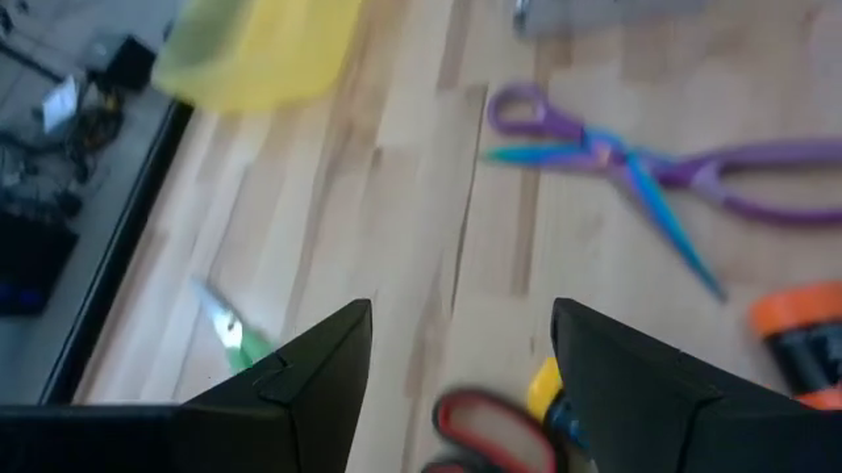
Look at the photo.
For the green scissors, give the up-or-down offset from the gripper's boresight in the wrist image. Give it in inches. Count up as positive.
-4.7
Which side would I find the green scissors on relative to my fingers, left or right?
left
What's the depth of the green scissors in this frame? Give it in inches.
11.9
